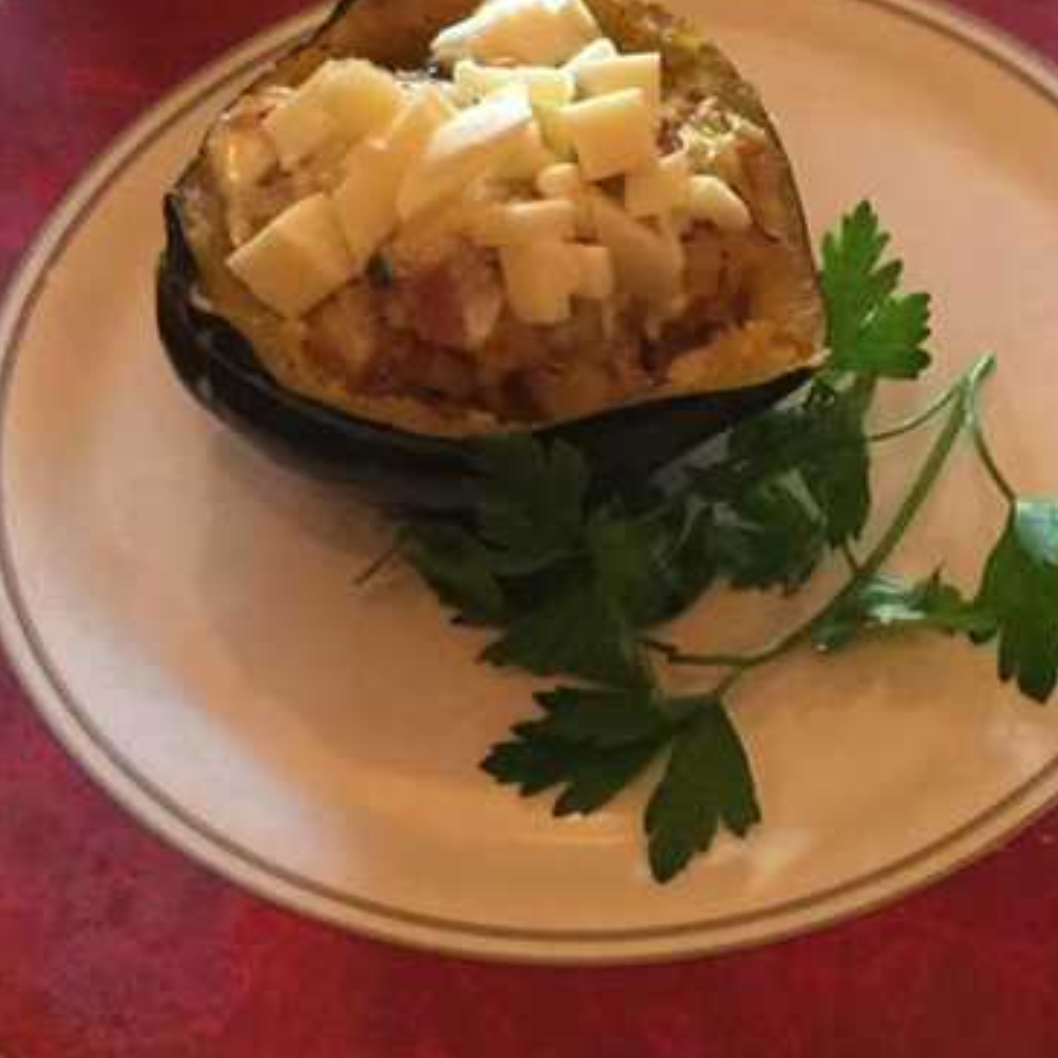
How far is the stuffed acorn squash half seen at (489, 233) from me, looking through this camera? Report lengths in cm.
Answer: 67.8 cm
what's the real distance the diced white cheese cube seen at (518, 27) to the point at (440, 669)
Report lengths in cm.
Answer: 10.5 cm
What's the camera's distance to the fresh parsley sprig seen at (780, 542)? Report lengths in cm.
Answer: 67.0 cm
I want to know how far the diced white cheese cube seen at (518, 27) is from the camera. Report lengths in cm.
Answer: 70.6 cm
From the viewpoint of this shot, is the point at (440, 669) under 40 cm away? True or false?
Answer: False
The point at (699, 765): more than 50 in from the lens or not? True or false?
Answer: False
